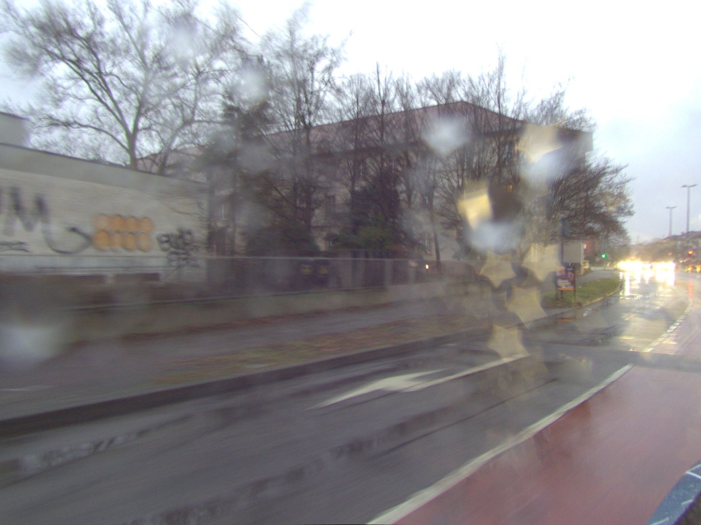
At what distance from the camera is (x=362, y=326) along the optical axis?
347 inches

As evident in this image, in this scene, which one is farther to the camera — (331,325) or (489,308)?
(489,308)

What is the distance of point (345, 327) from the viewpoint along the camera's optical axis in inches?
343

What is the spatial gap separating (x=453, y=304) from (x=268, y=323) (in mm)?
6508

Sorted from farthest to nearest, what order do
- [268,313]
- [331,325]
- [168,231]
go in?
[168,231] → [268,313] → [331,325]

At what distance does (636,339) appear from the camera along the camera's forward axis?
812cm

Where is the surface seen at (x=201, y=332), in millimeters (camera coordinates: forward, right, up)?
(7908, -2706, -1218)

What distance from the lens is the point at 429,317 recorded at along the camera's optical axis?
10274mm

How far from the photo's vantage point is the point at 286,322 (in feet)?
30.1

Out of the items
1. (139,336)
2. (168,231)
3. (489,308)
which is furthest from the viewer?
(168,231)

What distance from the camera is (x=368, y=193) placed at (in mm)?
26988

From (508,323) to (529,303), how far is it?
4393 millimetres

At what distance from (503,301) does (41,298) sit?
12899 mm

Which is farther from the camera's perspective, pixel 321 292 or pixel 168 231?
pixel 168 231

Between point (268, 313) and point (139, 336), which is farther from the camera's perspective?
point (268, 313)

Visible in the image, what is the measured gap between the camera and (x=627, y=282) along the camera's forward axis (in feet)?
97.8

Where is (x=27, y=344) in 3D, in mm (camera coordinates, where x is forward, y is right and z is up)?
(6187, -4576, -1120)

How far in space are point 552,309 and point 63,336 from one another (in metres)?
12.7

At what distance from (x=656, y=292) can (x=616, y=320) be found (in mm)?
12128

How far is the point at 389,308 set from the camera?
11.9 metres

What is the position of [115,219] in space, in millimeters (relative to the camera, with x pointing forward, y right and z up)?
(18747, -10146, 1794)

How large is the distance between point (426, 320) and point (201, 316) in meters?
4.79

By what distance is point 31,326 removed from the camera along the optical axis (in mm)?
6215
